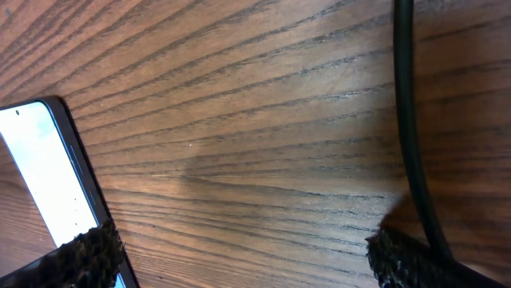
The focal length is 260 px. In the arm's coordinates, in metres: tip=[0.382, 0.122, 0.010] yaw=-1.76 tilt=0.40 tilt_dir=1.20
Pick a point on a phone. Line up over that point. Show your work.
Phone: pixel (37, 131)
Where the gripper would land: (272, 205)
Offset right in the picture ≈ -0.151 m
Offset up in the picture ≈ 0.017 m
Picture right, in the arm's axes = (cos(yaw), sin(yaw)) = (cos(-1.76), sin(-1.76)) = (-0.188, -0.982)
Picture up, in the arm's axes = (-sin(yaw), cos(yaw)) = (0.982, -0.188)
Move = offset right × picture right + offset up × picture up = -0.151 × (-0.188, -0.982) + 0.017 × (0.982, -0.188) = (0.045, 0.145) m
Target = tip + move = (0.382, 0.122) + (0.045, 0.145) = (0.427, 0.267) m
Length of the move = √(0.045² + 0.145²) = 0.152 m
Lined up to begin with (within 0.02 m)? 0.152 ≥ 0.02, so no
